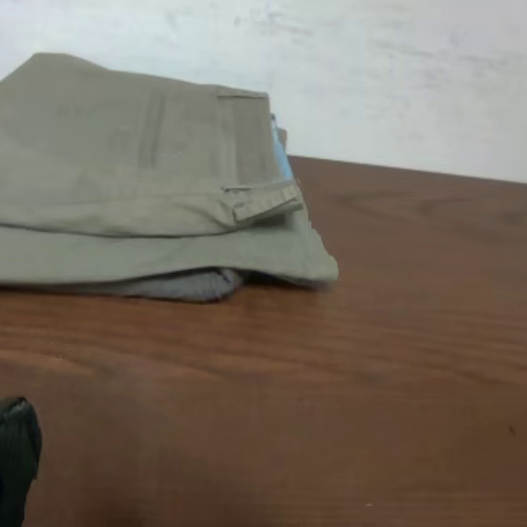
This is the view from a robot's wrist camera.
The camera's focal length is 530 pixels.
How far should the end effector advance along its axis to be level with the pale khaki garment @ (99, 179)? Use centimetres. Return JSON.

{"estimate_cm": 28.7}

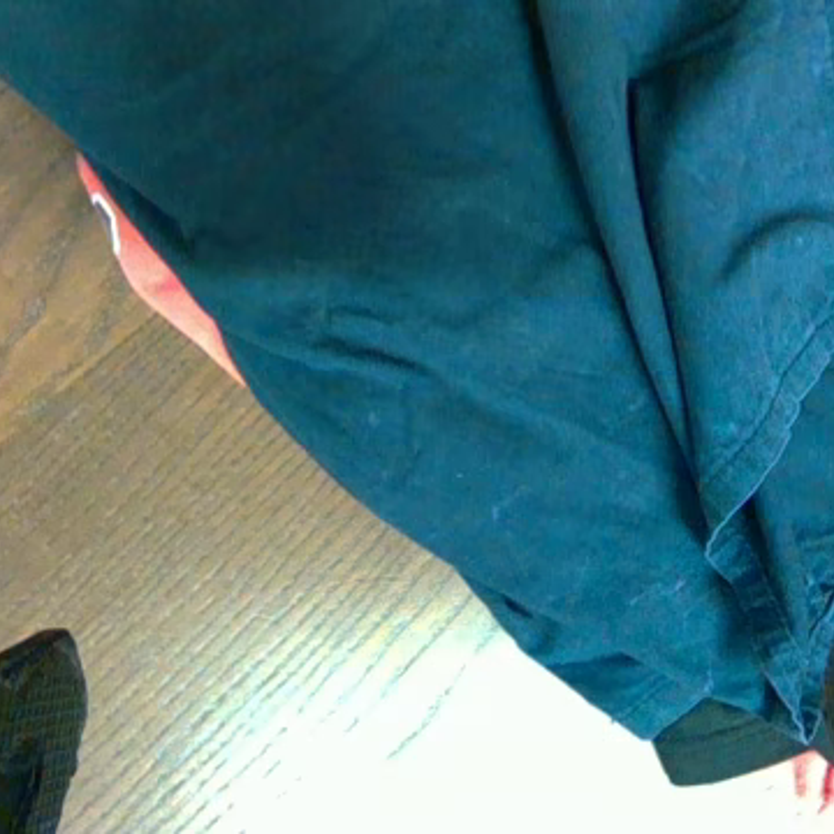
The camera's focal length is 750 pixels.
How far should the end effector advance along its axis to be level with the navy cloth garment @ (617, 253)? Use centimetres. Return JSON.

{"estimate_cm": 14.2}

